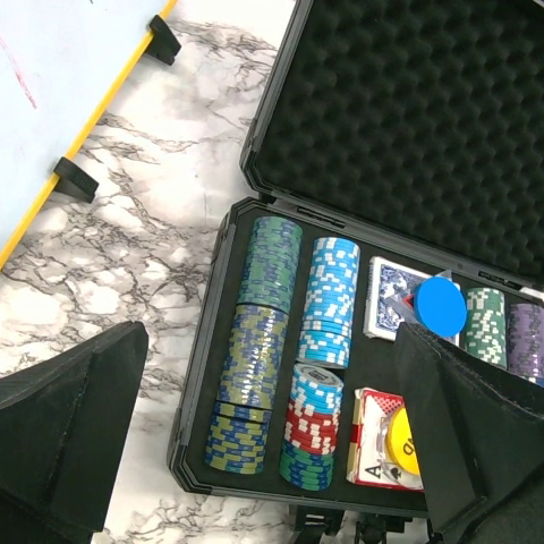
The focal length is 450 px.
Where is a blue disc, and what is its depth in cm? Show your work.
Location: (440, 308)
Edges: (426, 280), (454, 335)
Apparent size = √((454 - 426)² + (335 - 280)²) = 62 px
Actual size ≈ 4.9 cm
Depth = focal length × actual size / apparent size = 450 × 4.9 / 62 = 35.6 cm
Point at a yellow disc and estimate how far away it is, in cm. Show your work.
Location: (400, 442)
Edges: (394, 416), (405, 469)
Apparent size = √((405 - 394)² + (469 - 416)²) = 54 px
Actual size ≈ 3.7 cm
Depth = focal length × actual size / apparent size = 450 × 3.7 / 54 = 30.8 cm
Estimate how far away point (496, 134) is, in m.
0.39
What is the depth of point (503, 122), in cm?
38.6
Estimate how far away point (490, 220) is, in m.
0.42
